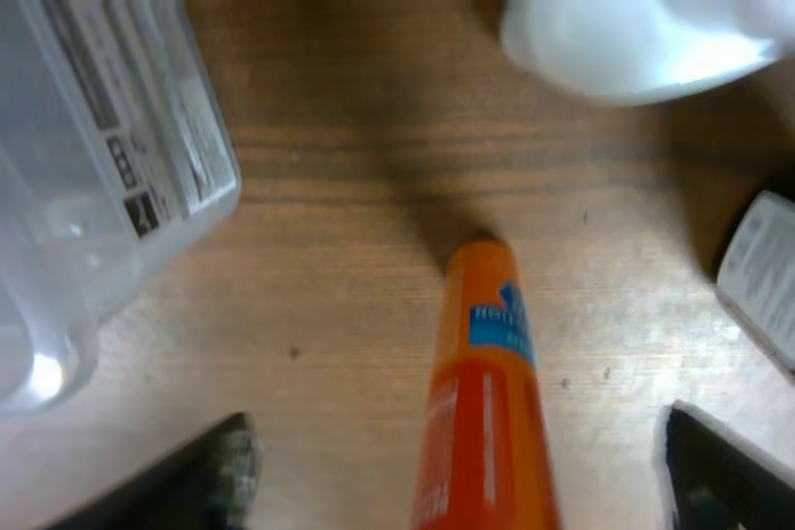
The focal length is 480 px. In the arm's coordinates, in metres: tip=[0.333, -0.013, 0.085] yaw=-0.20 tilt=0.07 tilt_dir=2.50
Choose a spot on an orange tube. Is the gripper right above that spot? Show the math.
Orange tube: at (480, 386)
Spot straight below the gripper: (438, 440)
Gap right in the image ~ 0.008 m
Gap up in the image ~ 0.006 m
Image right, in the arm's axes = (cos(yaw), sin(yaw)) = (cos(-0.20), sin(-0.20)) = (0.980, -0.199)
Image up, in the arm's axes = (-sin(yaw), cos(yaw)) = (0.199, 0.980)
Move = gap right * image right + gap up * image up = 0.008 * (0.980, -0.199) + 0.006 * (0.199, 0.980) = (0.009, 0.004) m
New position = tip + move = (0.333, -0.013) + (0.009, 0.004) = (0.342, -0.009) m
Distance to move = sqrt(0.009**2 + 0.004**2) = 0.010 m
Lined up (within 0.02 m)? 0.010 < 0.02, so yes
